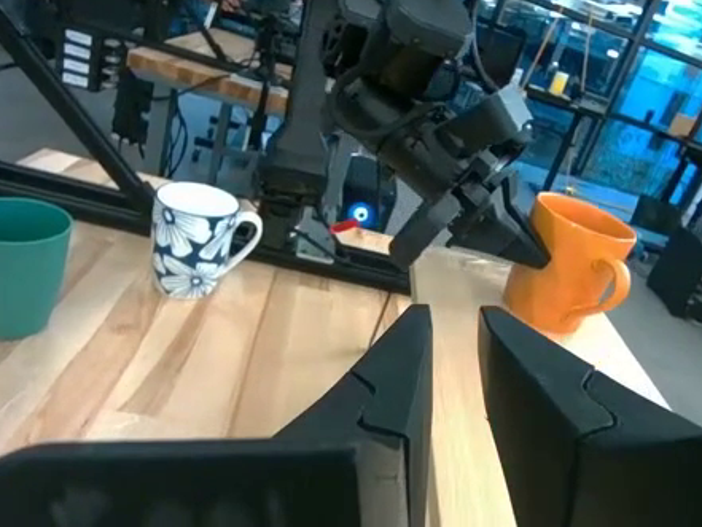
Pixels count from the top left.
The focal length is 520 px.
(1) Is the claim 'the orange mug at (556, 293) is not on the left side of the photo' correct?
Solution: yes
(2) Put a dot at the midpoint of the orange mug at (556, 293) and the dark green cup at (29, 250): is the orange mug at (556, 293) to the dot's left or right?
Solution: right
(3) If this image were projected onto a see-through screen, is the dark green cup at (29, 250) on the right or left for viewers behind the screen?
Solution: right
